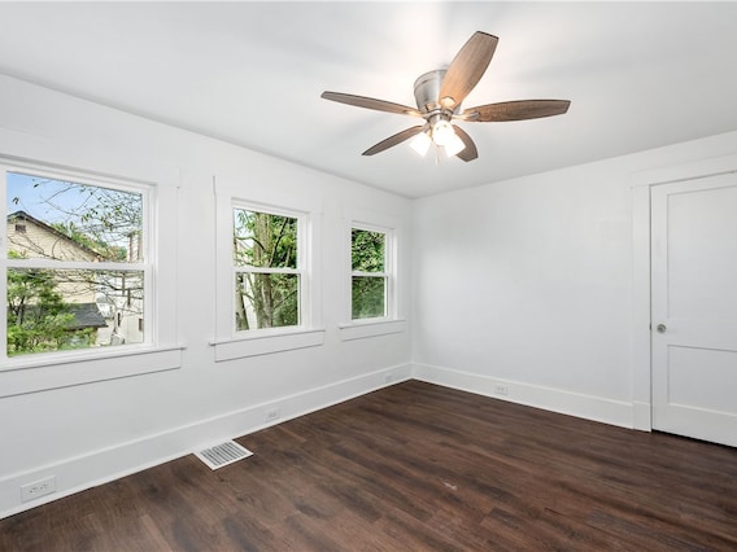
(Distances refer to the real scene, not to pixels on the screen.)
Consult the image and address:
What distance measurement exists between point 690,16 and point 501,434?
297 centimetres

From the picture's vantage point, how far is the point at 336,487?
2274 millimetres

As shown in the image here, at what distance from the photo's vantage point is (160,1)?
154 cm

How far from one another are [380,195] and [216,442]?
315 cm

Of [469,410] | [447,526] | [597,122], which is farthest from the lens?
[469,410]

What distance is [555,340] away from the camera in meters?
3.55

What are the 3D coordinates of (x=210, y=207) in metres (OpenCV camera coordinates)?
(-1.29, -0.56, 2.96)

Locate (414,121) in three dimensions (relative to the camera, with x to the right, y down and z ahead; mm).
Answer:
(344, -1138, 2544)

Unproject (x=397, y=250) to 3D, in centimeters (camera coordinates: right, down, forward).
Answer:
(41, -34, 471)

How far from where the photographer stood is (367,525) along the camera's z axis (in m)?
1.91

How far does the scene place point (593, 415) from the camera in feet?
10.7

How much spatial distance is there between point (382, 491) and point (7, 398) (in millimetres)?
2265

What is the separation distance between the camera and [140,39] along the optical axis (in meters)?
1.77

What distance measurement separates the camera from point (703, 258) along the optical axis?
2774 mm

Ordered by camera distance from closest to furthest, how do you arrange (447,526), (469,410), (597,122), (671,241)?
(447,526), (597,122), (671,241), (469,410)

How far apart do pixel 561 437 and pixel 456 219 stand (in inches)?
103

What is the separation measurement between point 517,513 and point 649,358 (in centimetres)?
208

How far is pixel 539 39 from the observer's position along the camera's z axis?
1.64 metres

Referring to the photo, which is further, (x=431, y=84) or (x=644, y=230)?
(x=644, y=230)

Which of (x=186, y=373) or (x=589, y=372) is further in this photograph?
(x=589, y=372)

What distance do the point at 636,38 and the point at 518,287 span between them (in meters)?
2.59

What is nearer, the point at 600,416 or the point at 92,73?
the point at 92,73

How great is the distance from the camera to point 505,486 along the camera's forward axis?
2220mm
